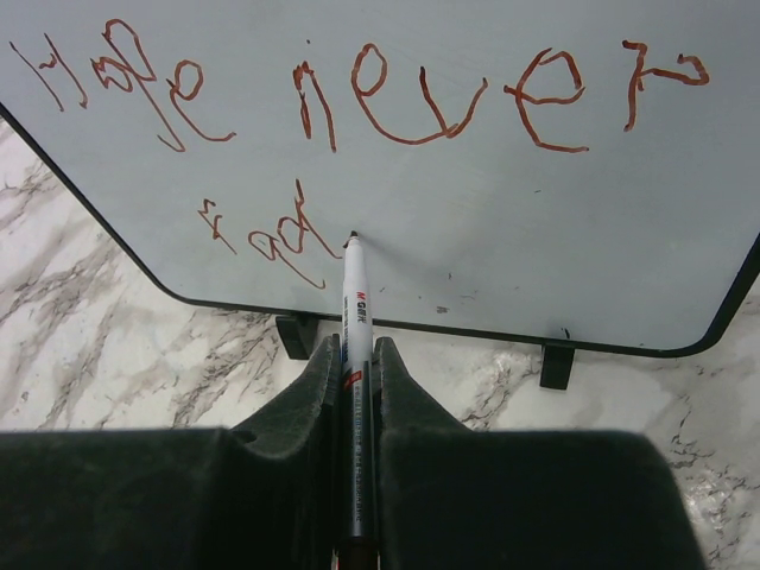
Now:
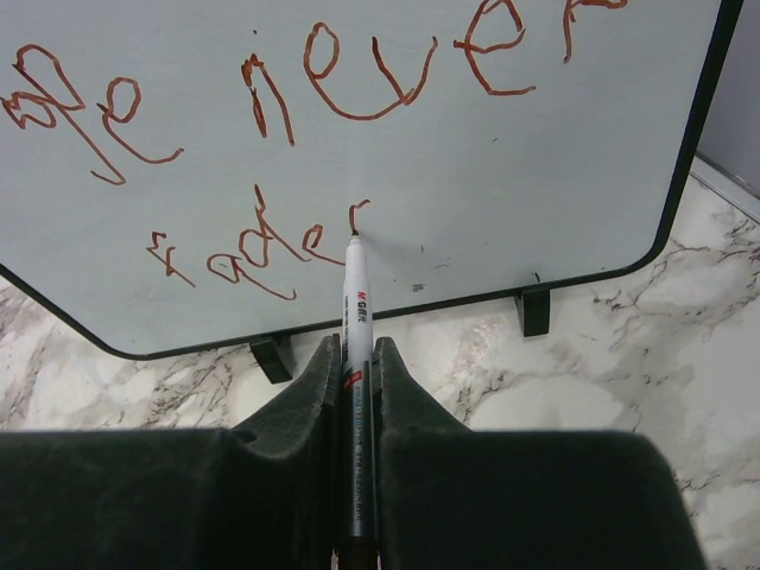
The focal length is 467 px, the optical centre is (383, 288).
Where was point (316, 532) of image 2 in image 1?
on the gripper
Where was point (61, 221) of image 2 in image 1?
[130, 186]
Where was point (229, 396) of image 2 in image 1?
[275, 366]
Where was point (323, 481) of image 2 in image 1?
on the gripper
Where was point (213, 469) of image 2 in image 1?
on the gripper
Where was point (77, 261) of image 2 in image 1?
[143, 226]
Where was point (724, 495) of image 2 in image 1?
out of view
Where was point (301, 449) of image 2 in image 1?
on the gripper
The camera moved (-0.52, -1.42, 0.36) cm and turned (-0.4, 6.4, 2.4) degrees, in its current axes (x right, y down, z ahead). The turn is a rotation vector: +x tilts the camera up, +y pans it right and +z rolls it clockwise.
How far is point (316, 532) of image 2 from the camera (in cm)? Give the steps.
In image 1: it moves with the camera, so can't triangulate
Estimated depth ≈ 7.4 cm
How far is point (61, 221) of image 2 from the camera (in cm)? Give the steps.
In image 1: (130, 186)
Lens distortion: small
Without the rotation = (130, 186) rotated by (0.4, -6.4, -2.4) degrees = (53, 188)
Shift in y = 188 - 221 = -33 px
Pixels from centre = 188 - 288 = -100 px
Depth = (focal length × move down - pixels from centre × move ahead) / shift = (467 × (-1.42) - (-100) × 0.36) / (-33) = (-663.14 - (-36)) / (-33) = -627.14 / (-33) = 19.0 cm
